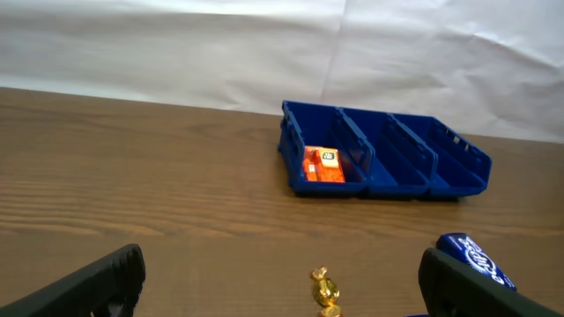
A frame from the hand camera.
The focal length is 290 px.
the blue candy pack left-right offset from the fingertips: 20 cm to the right.
the blue candy pack offset from fingertips along pointing direction: 19 cm.
